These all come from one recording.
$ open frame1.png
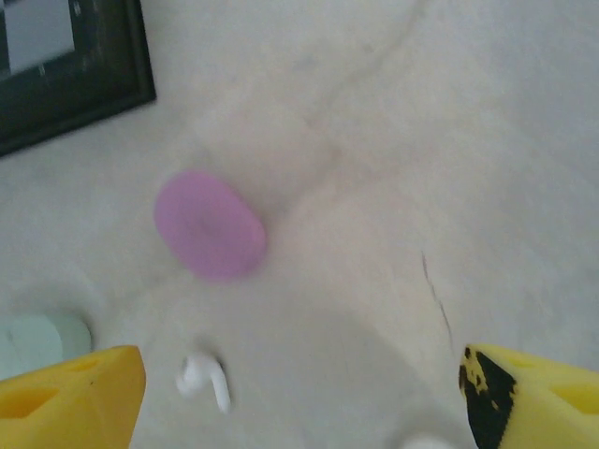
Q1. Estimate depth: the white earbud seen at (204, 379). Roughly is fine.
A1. Approximately 18 cm.

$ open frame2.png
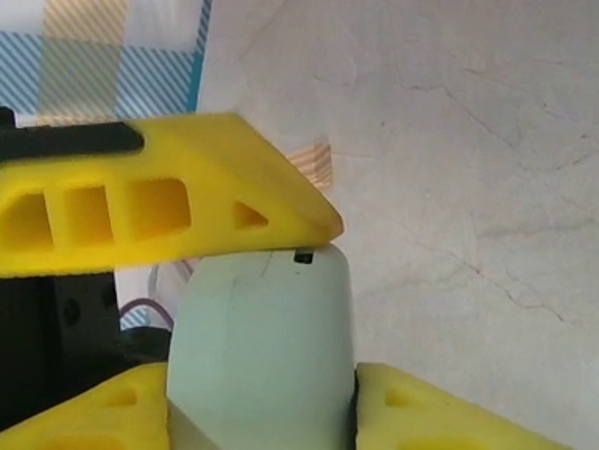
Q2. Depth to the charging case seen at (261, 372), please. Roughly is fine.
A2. Approximately 8 cm.

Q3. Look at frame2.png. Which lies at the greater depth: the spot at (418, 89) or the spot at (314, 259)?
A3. It's the spot at (418, 89).

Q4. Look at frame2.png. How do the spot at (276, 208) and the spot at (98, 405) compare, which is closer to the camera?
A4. That would be the spot at (98, 405).

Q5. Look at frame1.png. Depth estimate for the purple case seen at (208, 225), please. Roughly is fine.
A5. Close to 17 cm.

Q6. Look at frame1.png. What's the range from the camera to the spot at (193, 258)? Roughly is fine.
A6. 17 cm or so.

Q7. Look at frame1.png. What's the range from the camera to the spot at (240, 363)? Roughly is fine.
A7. The depth is 19 cm.

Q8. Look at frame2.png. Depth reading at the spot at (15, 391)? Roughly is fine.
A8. About 14 cm.

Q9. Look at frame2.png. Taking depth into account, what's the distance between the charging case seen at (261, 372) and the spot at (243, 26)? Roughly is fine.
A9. About 53 cm apart.

